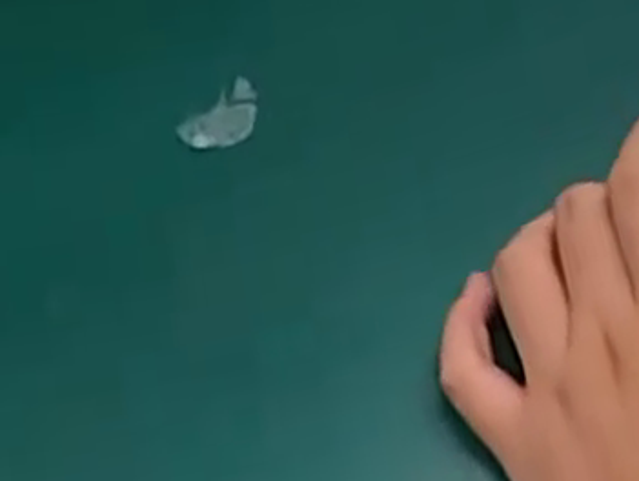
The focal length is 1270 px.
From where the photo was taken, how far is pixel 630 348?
0.36 meters

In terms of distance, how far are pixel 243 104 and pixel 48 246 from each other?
3.79 inches

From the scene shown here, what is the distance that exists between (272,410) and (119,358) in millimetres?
73

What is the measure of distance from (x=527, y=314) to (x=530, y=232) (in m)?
0.03

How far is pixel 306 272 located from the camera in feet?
1.80

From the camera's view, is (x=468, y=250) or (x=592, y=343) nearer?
(x=592, y=343)

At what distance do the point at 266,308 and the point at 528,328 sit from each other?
18.2 centimetres

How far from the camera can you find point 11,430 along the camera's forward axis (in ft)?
1.77

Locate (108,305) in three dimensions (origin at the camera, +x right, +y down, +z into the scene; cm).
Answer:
(-8.5, 2.6, 53.1)

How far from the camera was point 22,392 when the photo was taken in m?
0.54

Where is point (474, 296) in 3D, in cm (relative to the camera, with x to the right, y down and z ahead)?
(5.2, 1.9, 42.4)

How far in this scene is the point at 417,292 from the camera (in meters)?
0.56

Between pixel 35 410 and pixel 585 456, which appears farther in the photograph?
pixel 35 410

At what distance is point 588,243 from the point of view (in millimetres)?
385

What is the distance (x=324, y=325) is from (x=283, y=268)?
0.112 feet

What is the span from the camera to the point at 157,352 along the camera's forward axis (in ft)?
1.79

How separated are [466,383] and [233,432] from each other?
0.19 metres

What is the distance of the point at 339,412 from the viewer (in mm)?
575

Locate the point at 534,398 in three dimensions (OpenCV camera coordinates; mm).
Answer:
(66, 48, 386)

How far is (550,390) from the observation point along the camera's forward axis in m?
0.38

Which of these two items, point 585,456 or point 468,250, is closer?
point 585,456
